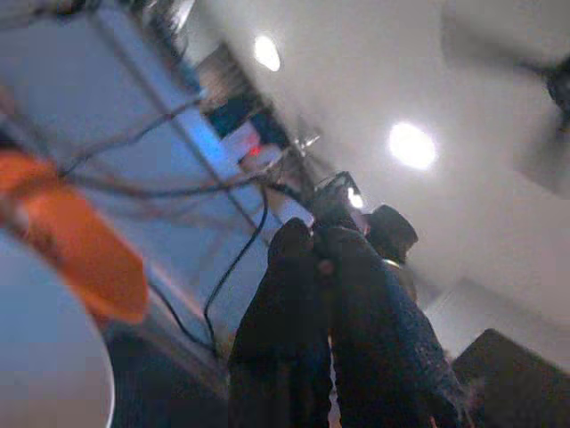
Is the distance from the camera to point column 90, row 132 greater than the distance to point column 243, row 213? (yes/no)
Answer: No
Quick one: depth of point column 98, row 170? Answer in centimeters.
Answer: ~47.5 cm
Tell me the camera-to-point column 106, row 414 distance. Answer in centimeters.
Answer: ~17.9 cm
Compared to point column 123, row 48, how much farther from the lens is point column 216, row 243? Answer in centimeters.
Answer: ~13.0 cm
